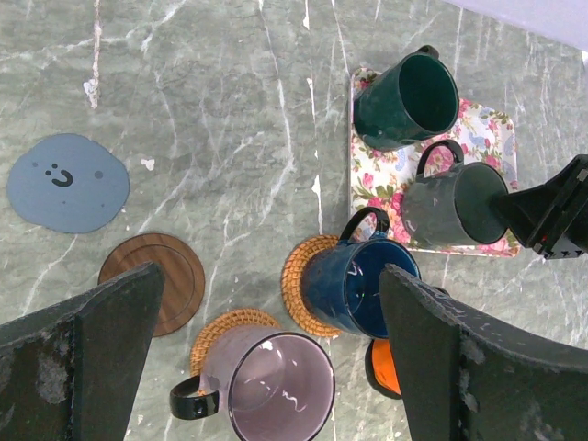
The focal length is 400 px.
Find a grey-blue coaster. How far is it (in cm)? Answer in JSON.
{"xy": [67, 183], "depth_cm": 32.8}
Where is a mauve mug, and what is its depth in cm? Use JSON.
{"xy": [265, 380], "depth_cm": 37.4}
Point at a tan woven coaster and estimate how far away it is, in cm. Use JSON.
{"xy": [316, 243], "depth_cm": 42.6}
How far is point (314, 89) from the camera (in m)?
0.455
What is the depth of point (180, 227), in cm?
36.9
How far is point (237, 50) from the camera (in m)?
0.416
